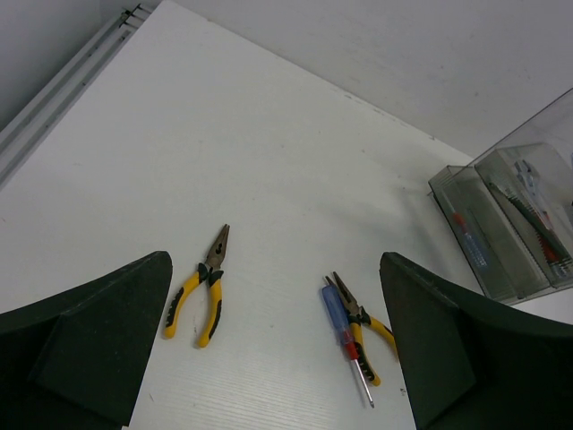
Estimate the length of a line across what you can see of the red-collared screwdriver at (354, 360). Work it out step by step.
Real size: about 16.3 cm
Edge pixels: (327, 285), (371, 405)
Apparent size = sqrt((371 - 327)^2 + (405 - 285)^2) = 128 px
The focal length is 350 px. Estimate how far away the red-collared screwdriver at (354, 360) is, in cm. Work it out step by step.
Depth = focal length * real size / apparent size = 350 * 16.3 / 128 = 44.6 cm
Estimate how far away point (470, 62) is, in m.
0.674
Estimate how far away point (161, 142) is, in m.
0.510
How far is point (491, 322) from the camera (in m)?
0.074
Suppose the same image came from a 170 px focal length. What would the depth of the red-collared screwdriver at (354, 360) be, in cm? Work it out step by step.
Depth = focal length * real size / apparent size = 170 * 16.3 / 128 = 21.6 cm
